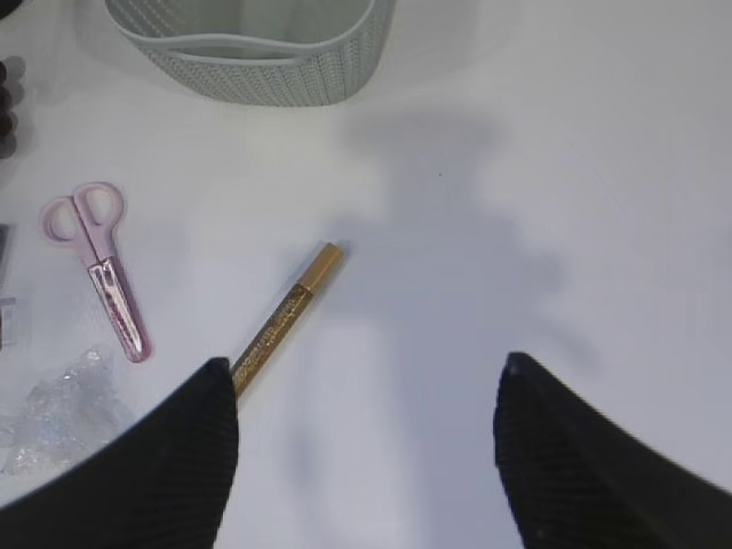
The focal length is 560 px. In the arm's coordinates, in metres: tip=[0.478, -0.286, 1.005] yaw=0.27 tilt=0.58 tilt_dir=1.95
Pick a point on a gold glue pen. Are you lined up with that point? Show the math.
Gold glue pen: at (321, 269)
Where the gripper would land: (383, 349)
Error right in the image ≈ -0.038 m
Error up in the image ≈ 0.048 m
Image right, in the arm's axes = (cos(yaw), sin(yaw)) = (cos(0.27), sin(0.27)) = (0.964, 0.267)
Image up, in the arm's axes = (-sin(yaw), cos(yaw)) = (-0.267, 0.964)
Move = error right × image right + error up × image up = -0.038 × (0.964, 0.267) + 0.048 × (-0.267, 0.964) = (-0.049, 0.036) m
New position = tip + move = (0.478, -0.286) + (-0.049, 0.036) = (0.429, -0.250) m
Distance to move = √((-0.049)² + 0.036²) = 0.061 m
Lined up (within 0.02 m)? 0.061 ≥ 0.02, so no
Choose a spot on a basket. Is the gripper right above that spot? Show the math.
Basket: at (249, 52)
Where the gripper would land: (383, 349)
Error right in the image ≈ -0.067 m
Error up in the image ≈ 0.155 m
Image right, in the arm's axes = (cos(yaw), sin(yaw)) = (cos(0.27), sin(0.27)) = (0.964, 0.267)
Image up, in the arm's axes = (-sin(yaw), cos(yaw)) = (-0.267, 0.964)
Move = error right × image right + error up × image up = -0.067 × (0.964, 0.267) + 0.155 × (-0.267, 0.964) = (-0.106, 0.132) m
New position = tip + move = (0.478, -0.286) + (-0.106, 0.132) = (0.372, -0.154) m
Distance to move = √((-0.106)² + 0.132²) = 0.169 m
Lined up (within 0.02 m)? 0.169 ≥ 0.02, so no
